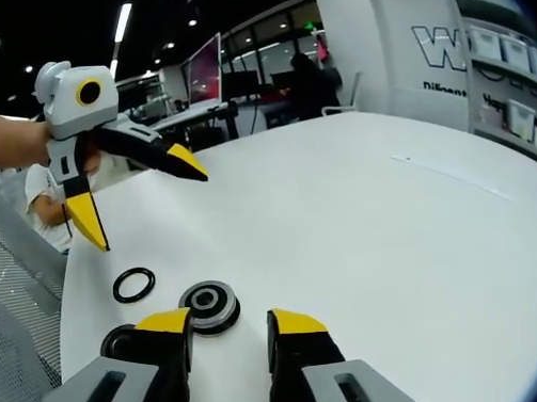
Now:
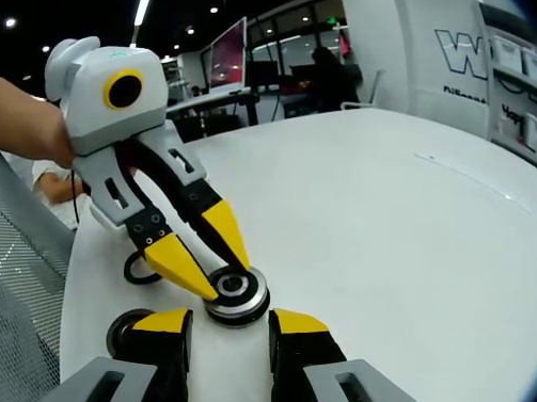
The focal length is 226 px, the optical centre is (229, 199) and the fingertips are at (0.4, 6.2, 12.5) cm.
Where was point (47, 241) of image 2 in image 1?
[40, 264]
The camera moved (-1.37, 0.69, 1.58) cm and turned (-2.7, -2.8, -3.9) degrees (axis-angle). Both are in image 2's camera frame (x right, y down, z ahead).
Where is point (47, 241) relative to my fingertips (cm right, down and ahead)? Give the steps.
Same point in image 1: (40, 264)
Lens distortion: too large to triangulate
Depth ~ 21.4 cm
Right of the camera ~ -23.1 cm
Down from the camera ~ 5.3 cm
From the fingertips = (right, down, depth) - fingertips = (-23.1, 5.3, 21.4) - (0.4, 6.2, 12.5) = (-23.5, -0.9, 8.9) cm
Between the fingers? no
